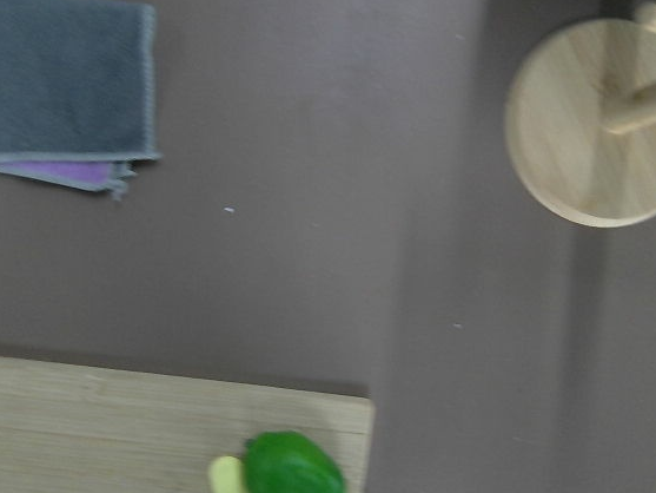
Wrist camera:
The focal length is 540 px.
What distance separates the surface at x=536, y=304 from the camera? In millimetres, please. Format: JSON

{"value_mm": 392}

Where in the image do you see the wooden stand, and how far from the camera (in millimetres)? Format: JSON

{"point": [598, 122], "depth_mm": 383}

